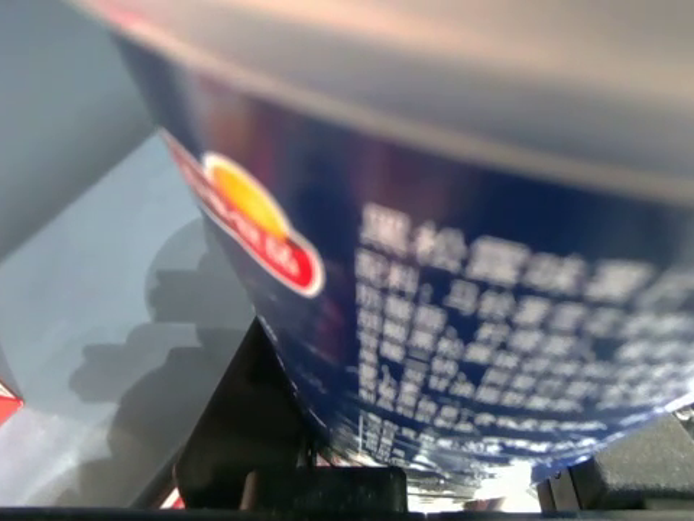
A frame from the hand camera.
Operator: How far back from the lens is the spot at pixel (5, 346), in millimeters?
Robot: 203
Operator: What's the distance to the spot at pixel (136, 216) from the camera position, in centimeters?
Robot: 23.1
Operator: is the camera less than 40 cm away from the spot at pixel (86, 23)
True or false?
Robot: true
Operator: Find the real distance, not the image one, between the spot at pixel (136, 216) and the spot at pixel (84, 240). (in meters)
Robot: 0.025
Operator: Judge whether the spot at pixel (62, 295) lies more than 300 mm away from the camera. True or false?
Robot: false
